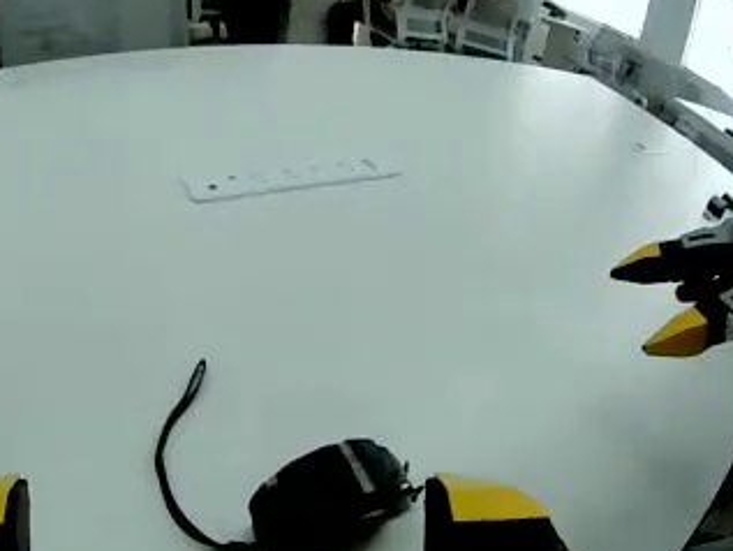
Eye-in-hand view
The spot at [144, 334] lies at roughly 372 millimetres from the camera.
The distance of the spot at [144, 334] from the spot at [452, 21] is about 3573 millimetres.
The camera's distance to the spot at [544, 98] comes out to 1237 millimetres.
